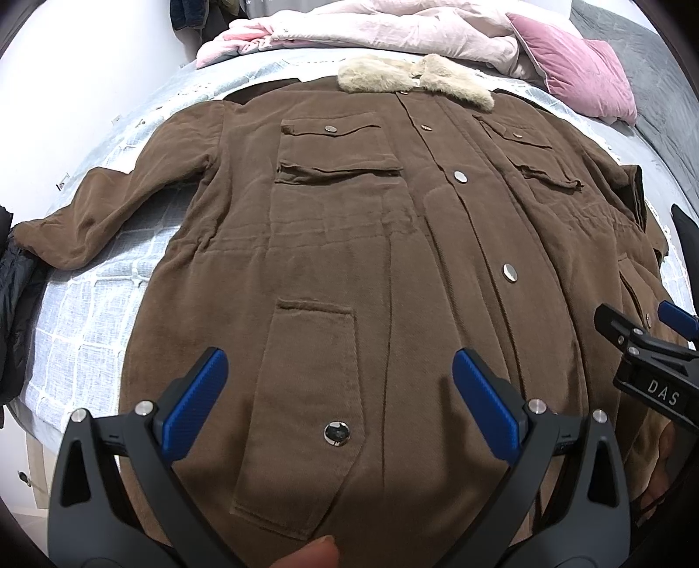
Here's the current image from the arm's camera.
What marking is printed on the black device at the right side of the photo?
The letters "DAS" are printed on it in a light colour.
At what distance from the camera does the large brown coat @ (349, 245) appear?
Looks like 17.1 centimeters.
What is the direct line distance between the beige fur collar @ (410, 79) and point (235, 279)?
Around 37.3 centimeters, point to point.
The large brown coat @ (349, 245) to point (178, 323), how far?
approx 11.9 centimeters
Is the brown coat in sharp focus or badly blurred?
The brown coat is in sharp focus, with its seams and buttons clearly visible.
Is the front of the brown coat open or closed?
Closed
